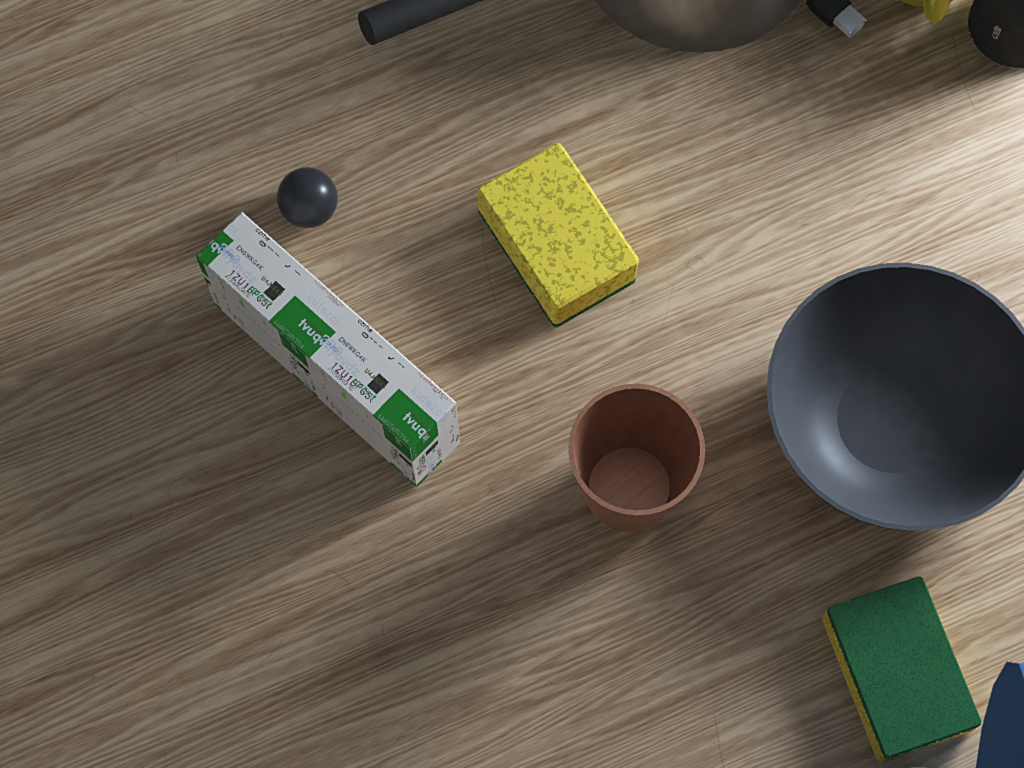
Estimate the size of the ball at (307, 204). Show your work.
Physical size ≈ 3.9 cm
Opposite edges: (307, 167), (307, 227)
Size in the image = 227 − 167 = 60 px
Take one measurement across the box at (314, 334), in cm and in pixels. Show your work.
Physical size ≈ 19.7 cm
Opposite edges: (211, 241), (447, 454)
Size in the image = √((447 − 211)² + (454 − 241)²) = 318 px
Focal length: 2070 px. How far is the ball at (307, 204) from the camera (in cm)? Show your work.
Distance = focal length × physical size ÷ size in the image = 2070 × 3.9 ÷ 60 = 134.6 cm
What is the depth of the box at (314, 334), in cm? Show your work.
Distance = focal length × physical size ÷ size in the image = 2070 × 19.7 ÷ 318 = 128.2 cm
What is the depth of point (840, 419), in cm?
131.7
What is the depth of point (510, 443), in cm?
131.7
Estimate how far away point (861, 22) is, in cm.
139.3
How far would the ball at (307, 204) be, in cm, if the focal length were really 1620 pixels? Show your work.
Distance = focal length × physical size ÷ size in the image = 1620 × 3.9 ÷ 60 = 105.3 cm
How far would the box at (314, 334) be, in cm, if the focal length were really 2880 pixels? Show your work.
Distance = focal length × physical size ÷ size in the image = 2880 × 19.7 ÷ 318 = 178.4 cm
